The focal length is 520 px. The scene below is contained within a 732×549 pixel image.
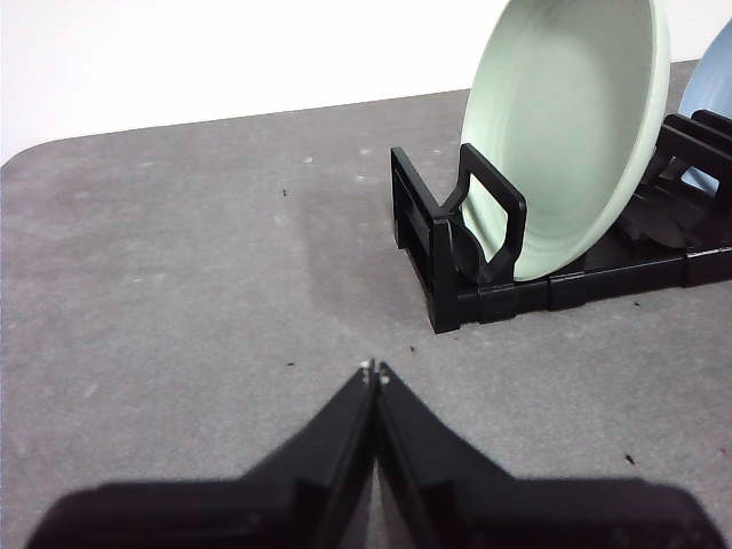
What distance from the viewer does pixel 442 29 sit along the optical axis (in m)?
0.714

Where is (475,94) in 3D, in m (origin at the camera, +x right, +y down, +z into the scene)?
(0.076, -0.138, 0.397)

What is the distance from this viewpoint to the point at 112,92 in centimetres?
69.2

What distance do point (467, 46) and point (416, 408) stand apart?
2.393 feet

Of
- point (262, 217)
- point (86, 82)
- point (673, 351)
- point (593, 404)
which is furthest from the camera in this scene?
point (86, 82)

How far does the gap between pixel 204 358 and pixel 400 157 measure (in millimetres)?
189

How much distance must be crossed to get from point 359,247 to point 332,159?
0.194 meters

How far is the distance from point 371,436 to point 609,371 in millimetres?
216

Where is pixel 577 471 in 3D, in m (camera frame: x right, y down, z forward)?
(0.091, 0.089, 0.236)

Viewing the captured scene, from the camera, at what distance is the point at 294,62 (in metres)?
0.708

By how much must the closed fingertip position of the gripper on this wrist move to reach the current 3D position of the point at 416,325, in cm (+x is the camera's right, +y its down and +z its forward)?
(2.7, 0.5, 19.8)

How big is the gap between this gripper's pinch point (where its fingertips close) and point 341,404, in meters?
0.029

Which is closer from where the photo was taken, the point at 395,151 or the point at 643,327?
the point at 643,327

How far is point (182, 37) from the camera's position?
0.671 m

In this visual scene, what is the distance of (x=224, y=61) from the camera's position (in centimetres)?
69.3

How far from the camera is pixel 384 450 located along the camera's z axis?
0.341 feet

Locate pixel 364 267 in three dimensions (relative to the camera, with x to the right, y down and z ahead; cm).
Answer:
(-0.8, -0.6, 39.0)

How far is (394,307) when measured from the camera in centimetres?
34.7

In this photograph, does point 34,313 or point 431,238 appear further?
point 34,313

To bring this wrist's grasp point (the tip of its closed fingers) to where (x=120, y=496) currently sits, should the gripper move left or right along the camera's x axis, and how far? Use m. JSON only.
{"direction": "left", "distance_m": 0.027}

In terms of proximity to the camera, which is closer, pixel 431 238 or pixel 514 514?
pixel 514 514

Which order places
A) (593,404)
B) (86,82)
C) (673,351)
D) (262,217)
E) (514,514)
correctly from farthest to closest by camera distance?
(86,82) → (262,217) → (673,351) → (593,404) → (514,514)

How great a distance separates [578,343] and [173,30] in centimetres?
62.9

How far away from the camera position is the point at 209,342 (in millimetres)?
330

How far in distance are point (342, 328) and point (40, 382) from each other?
182 mm

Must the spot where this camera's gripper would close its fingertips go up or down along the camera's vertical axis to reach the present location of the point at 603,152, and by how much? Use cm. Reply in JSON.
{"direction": "up", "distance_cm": 9.5}

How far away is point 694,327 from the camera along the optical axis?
30.7 cm
